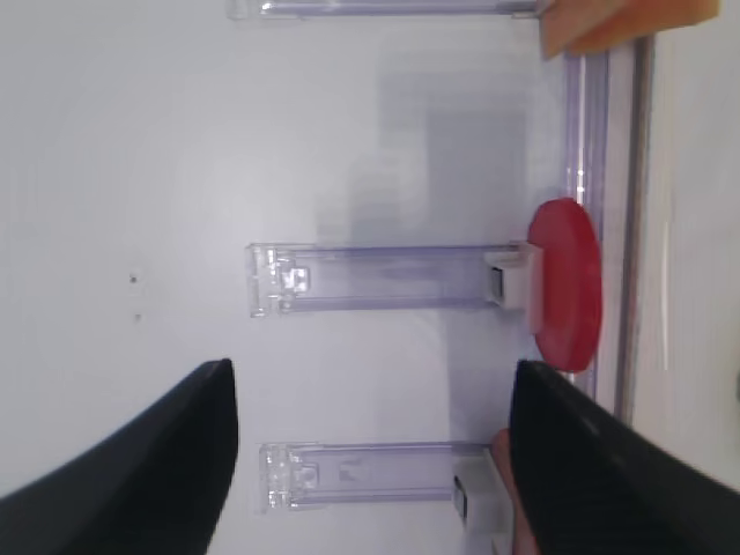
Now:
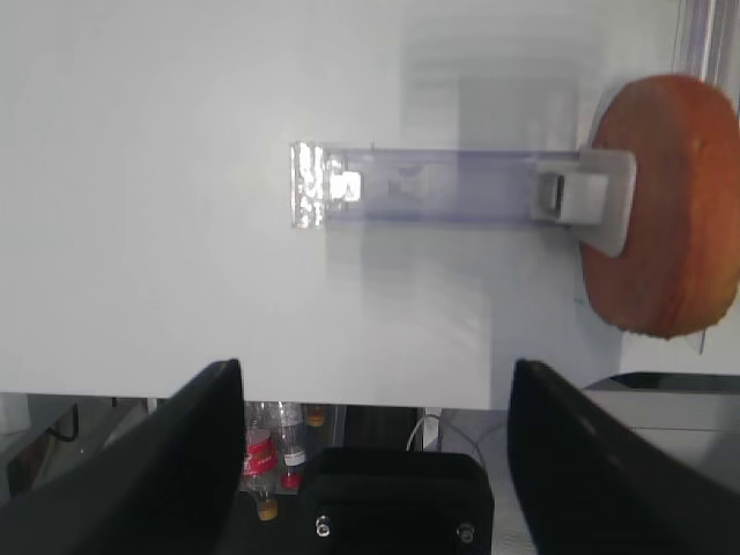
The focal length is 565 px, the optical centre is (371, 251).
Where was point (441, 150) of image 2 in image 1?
[376, 446]
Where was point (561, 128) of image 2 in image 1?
[468, 426]
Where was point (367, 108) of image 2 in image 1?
[316, 417]
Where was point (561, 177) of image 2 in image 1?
[464, 495]
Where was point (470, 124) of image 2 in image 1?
[397, 426]
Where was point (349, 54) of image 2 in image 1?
[300, 380]
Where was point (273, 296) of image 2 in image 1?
out of view
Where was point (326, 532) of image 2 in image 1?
out of view
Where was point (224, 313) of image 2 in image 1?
out of view
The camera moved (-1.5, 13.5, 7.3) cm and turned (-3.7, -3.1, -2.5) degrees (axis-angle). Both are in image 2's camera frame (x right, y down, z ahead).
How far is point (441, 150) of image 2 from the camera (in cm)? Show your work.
In image 1: (376, 446)
Lens distortion: small
Corrected for the turn = (376, 446) rotated by (3.7, 3.1, 2.5) degrees = (399, 407)
Parallax in y = 407 - 150 = 257 px
Pixels from centre = 407 - 251 = 156 px
Depth = (focal length * move down - pixels from centre * move ahead) / parallax = (565 * 13.5 - 156 * 7.3) / 257 = (7627.5 - 1138.8) / 257 = 6488.7 / 257 = 25.2 cm
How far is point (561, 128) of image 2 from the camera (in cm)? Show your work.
In image 1: (468, 426)
Lens distortion: small
Corrected for the turn = (468, 426) rotated by (3.7, 3.1, 2.5) degrees = (491, 393)
Parallax in y = 393 - 128 = 265 px
Pixels from centre = 393 - 251 = 142 px
Depth = (focal length * move down - pixels from centre * move ahead) / parallax = (565 * 13.5 - 142 * 7.3) / 265 = (7627.5 - 1036.6) / 265 = 6590.9 / 265 = 24.9 cm
